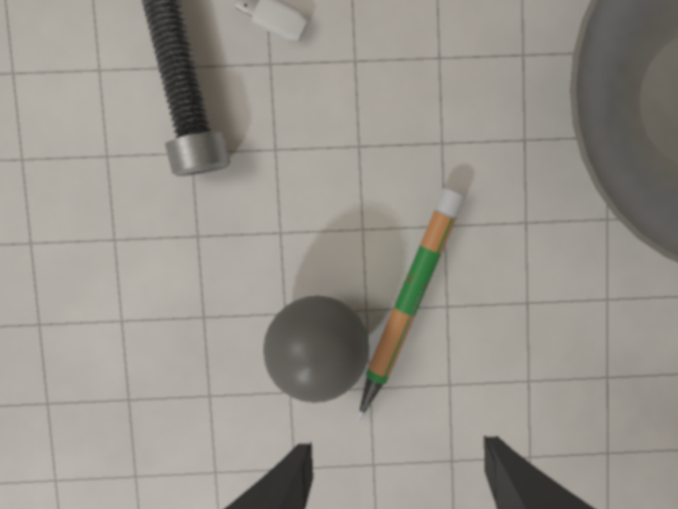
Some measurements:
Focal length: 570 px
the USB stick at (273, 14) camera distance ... 31 centimeters
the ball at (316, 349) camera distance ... 28 centimeters
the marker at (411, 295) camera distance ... 32 centimeters
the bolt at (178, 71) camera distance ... 31 centimeters
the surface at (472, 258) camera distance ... 33 centimeters
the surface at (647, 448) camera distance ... 33 centimeters
